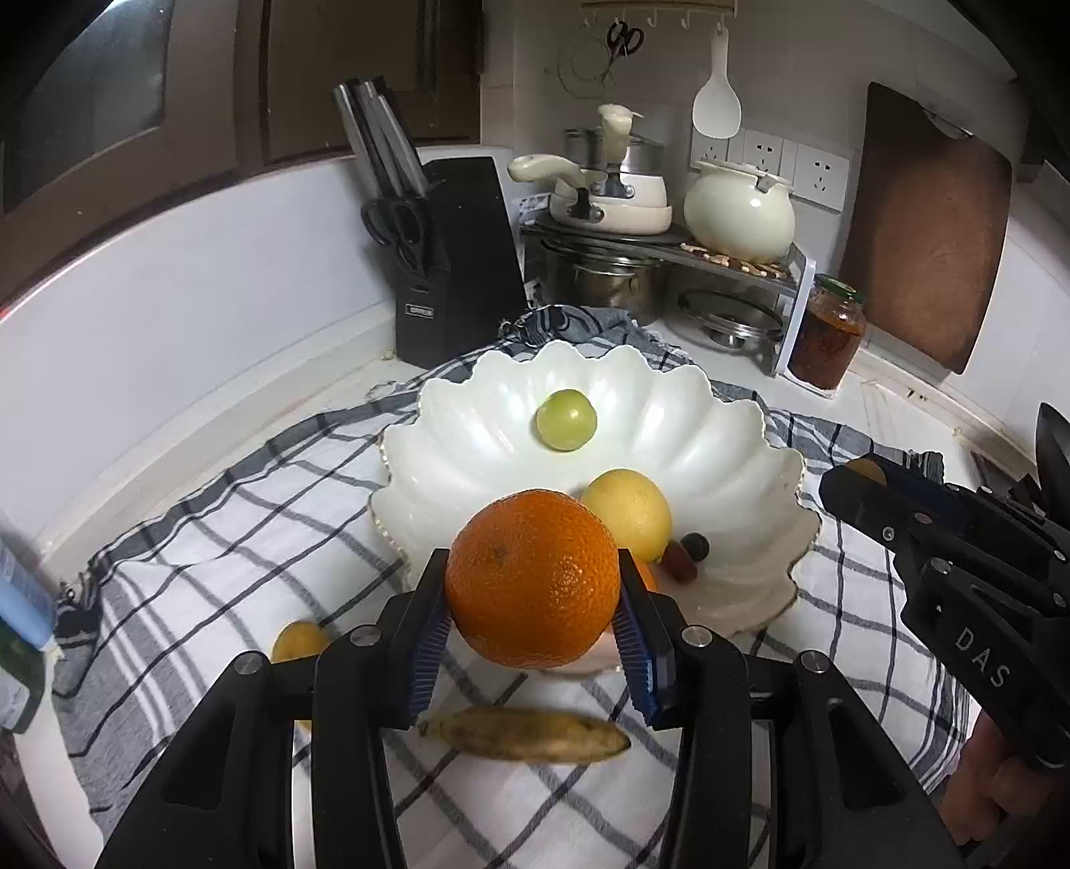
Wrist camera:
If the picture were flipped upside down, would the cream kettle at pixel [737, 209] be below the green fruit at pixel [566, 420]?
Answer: yes
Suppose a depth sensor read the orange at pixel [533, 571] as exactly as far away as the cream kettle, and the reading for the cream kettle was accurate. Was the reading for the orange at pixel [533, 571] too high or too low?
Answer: too high
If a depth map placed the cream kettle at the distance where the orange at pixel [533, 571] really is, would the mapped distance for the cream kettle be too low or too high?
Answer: too low
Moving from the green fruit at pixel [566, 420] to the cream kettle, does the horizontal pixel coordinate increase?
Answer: yes
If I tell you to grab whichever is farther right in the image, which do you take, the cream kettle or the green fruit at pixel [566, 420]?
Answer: the cream kettle
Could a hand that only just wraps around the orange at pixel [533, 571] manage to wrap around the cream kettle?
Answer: no
